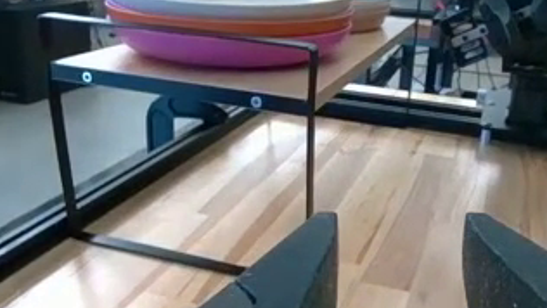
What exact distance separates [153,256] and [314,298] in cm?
40.0

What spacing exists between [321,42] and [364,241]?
175mm

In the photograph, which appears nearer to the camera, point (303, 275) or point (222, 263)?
point (303, 275)

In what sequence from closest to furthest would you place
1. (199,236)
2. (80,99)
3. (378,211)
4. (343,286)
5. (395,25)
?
1. (343,286)
2. (199,236)
3. (378,211)
4. (395,25)
5. (80,99)

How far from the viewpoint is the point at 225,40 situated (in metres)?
0.371

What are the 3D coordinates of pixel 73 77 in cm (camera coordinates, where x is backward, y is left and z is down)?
(-41.6, 13.8, -5.4)

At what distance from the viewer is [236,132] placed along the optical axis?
0.723 meters

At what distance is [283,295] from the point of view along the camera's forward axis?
72mm

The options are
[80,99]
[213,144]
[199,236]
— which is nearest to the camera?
[199,236]

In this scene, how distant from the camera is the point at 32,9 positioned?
11.621 feet

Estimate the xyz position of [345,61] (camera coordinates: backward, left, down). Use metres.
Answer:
(-0.448, -0.059, -0.075)

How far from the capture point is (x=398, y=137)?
2.360ft

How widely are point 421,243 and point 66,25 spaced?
0.322m

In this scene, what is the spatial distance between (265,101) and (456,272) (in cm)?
20.7

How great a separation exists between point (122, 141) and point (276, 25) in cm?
270.5

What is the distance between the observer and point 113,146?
2899mm

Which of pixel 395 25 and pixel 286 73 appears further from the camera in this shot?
pixel 395 25

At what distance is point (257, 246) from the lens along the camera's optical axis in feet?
1.538

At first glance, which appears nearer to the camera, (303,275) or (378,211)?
(303,275)

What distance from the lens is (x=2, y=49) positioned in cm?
361.7

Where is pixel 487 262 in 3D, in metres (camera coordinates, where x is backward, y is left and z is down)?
(-0.086, -0.034, 0.017)

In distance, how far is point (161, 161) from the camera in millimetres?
599

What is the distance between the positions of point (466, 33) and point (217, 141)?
0.317 meters
